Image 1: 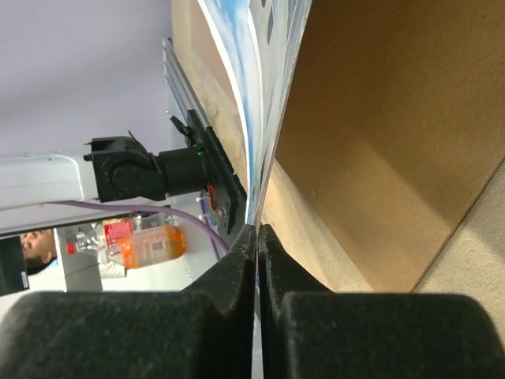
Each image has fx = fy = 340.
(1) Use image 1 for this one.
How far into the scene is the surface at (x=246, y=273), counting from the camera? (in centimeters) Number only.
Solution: 9.0
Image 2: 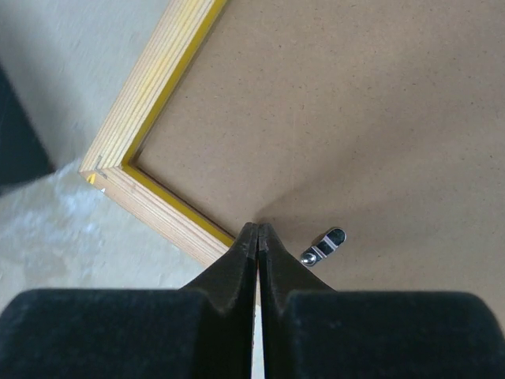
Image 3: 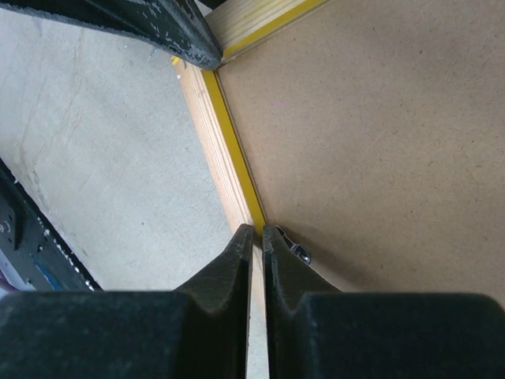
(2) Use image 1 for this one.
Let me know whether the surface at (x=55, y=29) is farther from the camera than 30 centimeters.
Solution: yep
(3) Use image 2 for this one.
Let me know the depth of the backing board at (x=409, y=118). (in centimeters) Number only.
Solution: 13.6
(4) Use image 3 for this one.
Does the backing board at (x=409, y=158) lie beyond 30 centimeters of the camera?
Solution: nope
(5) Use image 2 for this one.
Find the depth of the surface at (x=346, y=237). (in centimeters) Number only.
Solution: 15.1
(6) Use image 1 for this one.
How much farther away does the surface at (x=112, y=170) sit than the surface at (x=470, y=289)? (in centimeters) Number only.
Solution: 26.9
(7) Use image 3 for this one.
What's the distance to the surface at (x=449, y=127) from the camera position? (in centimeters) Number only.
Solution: 10.3
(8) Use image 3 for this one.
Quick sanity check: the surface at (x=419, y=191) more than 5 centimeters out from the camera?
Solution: yep
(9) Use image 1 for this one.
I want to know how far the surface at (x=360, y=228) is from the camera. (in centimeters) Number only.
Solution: 19.3
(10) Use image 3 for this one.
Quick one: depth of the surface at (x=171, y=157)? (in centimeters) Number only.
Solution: 19.8
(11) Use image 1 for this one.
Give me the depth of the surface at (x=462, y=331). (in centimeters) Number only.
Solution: 3.1
